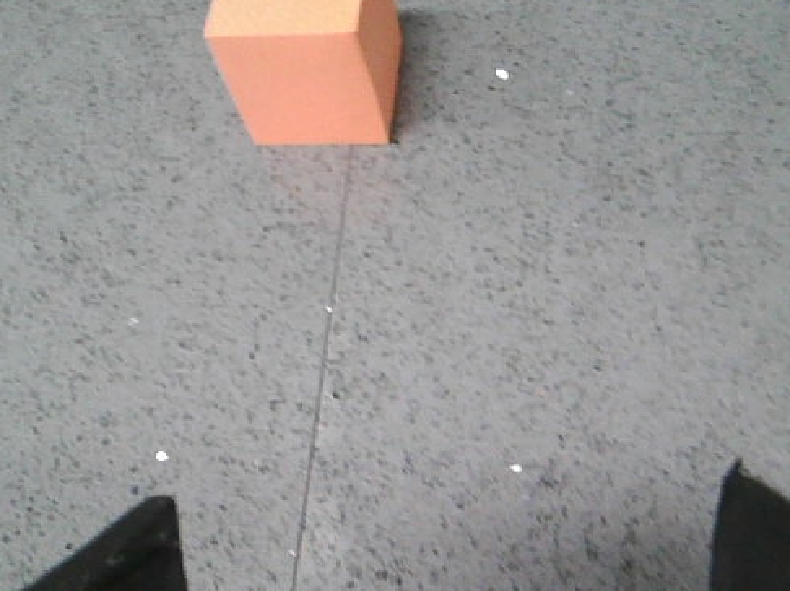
Which horizontal and vertical shift centers the end effector on the orange block in inches?
Answer:
left by 2.1 inches, up by 2.6 inches
How far does the camera sit from the orange block in inches?
Answer:
11.7 inches
